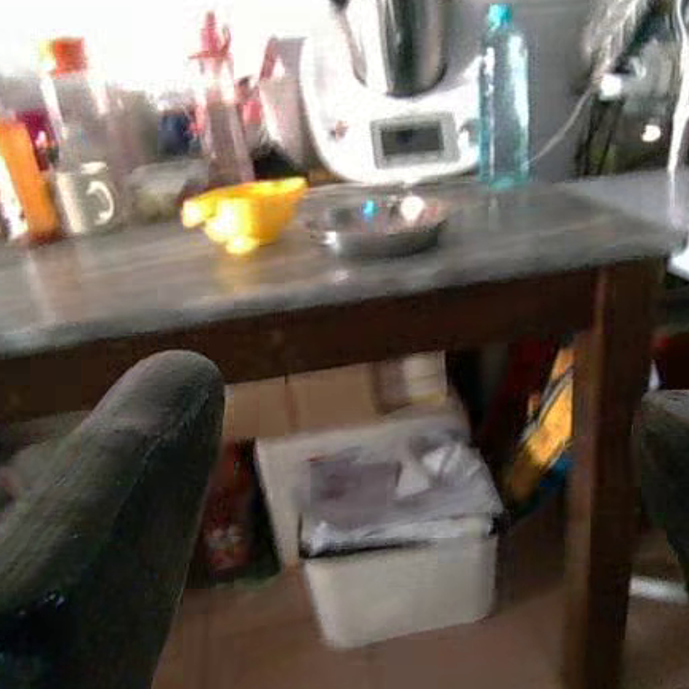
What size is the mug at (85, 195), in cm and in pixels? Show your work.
Physical span: about 8.3 cm
Opposite edges: (80, 166), (93, 231)
Span in pixels = sqrt((93 - 80)^2 + (231 - 166)^2) = 66 px
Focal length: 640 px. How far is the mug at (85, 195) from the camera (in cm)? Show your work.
Depth = focal length * physical span / span in pixels = 640 * 8.3 / 66 = 80.5 cm
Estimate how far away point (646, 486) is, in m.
0.10
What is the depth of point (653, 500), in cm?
9.7
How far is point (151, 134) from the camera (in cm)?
109.0
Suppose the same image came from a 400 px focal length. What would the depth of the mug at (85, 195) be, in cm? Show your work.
Depth = focal length * physical span / span in pixels = 400 * 8.3 / 66 = 50.3 cm
